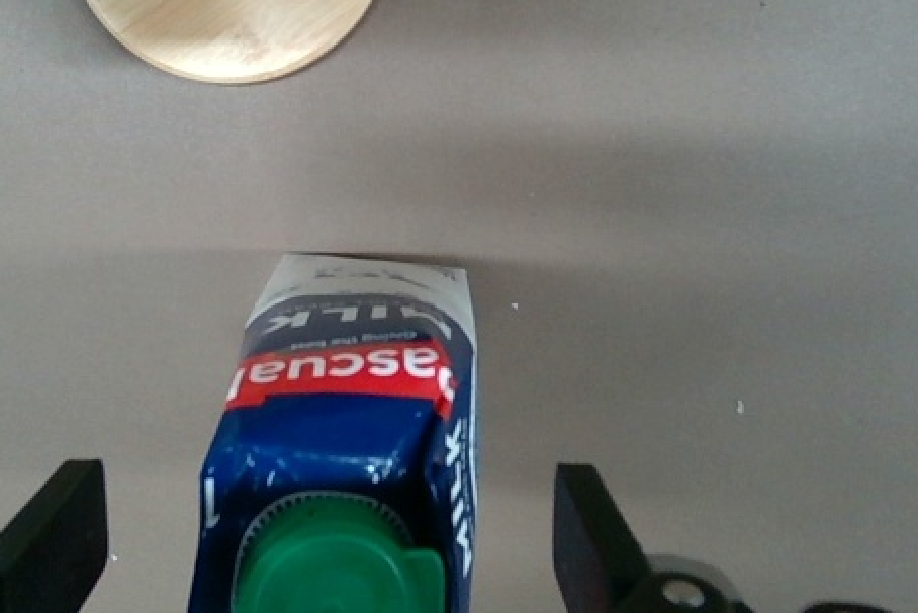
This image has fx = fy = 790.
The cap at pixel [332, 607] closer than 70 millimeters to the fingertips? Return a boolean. True
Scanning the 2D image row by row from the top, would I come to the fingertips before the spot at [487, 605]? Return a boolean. True
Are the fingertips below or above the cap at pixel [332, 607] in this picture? Above
